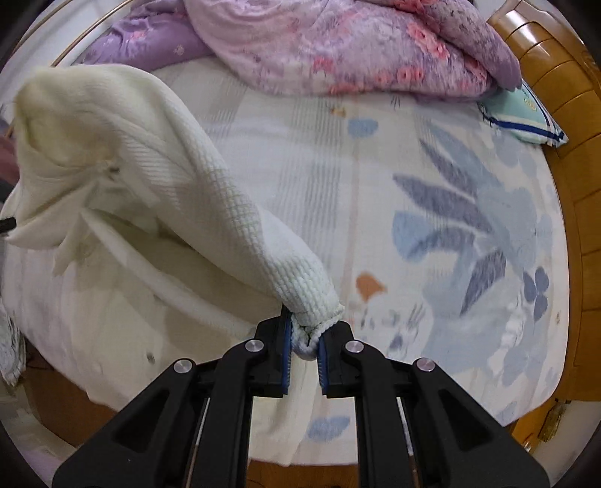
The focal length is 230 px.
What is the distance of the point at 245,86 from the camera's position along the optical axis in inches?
16.28

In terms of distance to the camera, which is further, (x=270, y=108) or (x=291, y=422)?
(x=270, y=108)

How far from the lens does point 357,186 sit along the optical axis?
362 mm

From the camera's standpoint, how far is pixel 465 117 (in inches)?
16.77

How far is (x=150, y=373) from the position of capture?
27.7 cm

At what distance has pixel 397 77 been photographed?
353mm

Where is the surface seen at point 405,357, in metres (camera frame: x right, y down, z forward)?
(0.163, 0.176, 0.312)

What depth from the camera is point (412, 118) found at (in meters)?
0.412

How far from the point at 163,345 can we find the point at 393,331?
13.99 inches

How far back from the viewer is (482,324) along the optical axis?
31.8 cm

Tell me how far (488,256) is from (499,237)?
2.69 inches

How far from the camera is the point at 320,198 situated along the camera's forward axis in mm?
350

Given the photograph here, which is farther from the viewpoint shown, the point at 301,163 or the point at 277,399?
the point at 301,163

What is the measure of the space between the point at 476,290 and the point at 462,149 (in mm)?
313

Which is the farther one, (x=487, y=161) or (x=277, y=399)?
(x=487, y=161)

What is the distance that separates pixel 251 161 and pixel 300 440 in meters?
0.458

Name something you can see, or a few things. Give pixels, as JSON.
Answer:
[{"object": "small pillow", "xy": [526, 116]}]

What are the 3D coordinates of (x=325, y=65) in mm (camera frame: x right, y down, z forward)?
(47, -353, 354)
